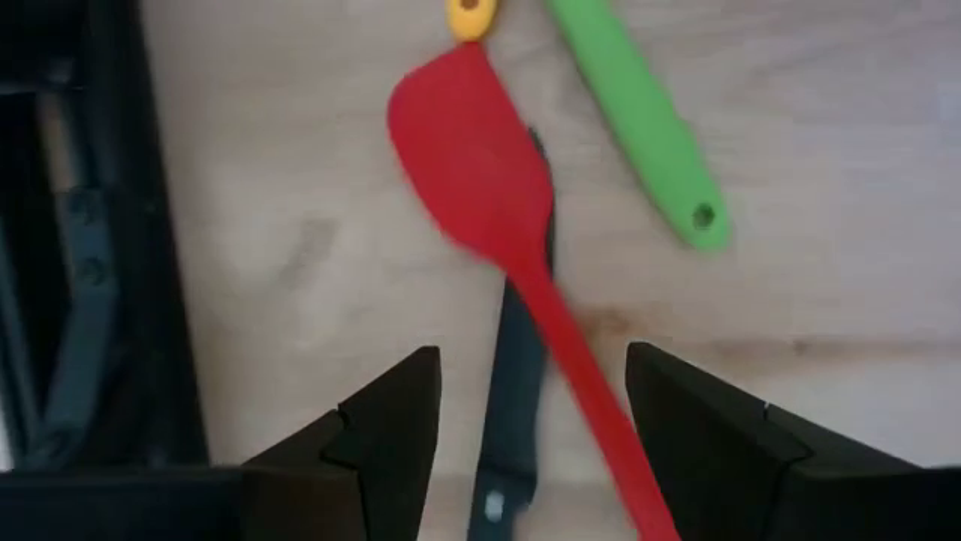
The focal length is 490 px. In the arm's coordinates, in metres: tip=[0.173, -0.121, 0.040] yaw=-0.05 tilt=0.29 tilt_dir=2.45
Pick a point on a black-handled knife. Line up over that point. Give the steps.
Black-handled knife: at (505, 481)
Going straight down, the gripper lands at: (551, 311)
Gap right in the image ≈ -0.014 m
Gap up in the image ≈ -0.061 m
Image right, in the arm's axes = (cos(yaw), sin(yaw)) = (cos(-0.05), sin(-0.05)) = (0.999, -0.050)
Image up, in the arm's axes = (-sin(yaw), cos(yaw)) = (0.050, 0.999)
Move = gap right × image right + gap up × image up = -0.014 × (0.999, -0.050) + (-0.061) × (0.050, 0.999) = (-0.017, -0.060) m
Goal = tip + move = (0.173, -0.121) + (-0.017, -0.060) = (0.156, -0.181) m
Length of the move = √((-0.017)² + (-0.060)²) = 0.062 m
Already lined up (within 0.02 m)? 0.062 ≥ 0.02, so no
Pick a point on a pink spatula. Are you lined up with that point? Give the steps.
Pink spatula: at (475, 167)
Going straight down, the gripper lands at: (551, 311)
Gap right in the image ≈ -0.025 m
Gap up in the image ≈ 0.045 m
Image right, in the arm's axes = (cos(yaw), sin(yaw)) = (cos(-0.05), sin(-0.05)) = (0.999, -0.050)
Image up, in the arm's axes = (-sin(yaw), cos(yaw)) = (0.050, 0.999)
Move = gap right × image right + gap up × image up = -0.025 × (0.999, -0.050) + 0.045 × (0.050, 0.999) = (-0.023, 0.046) m
Goal = tip + move = (0.173, -0.121) + (-0.023, 0.046) = (0.150, -0.075) m
Length of the move = √((-0.023)² + 0.046²) = 0.051 m
Lined up (within 0.02 m)? 0.051 ≥ 0.02, so no
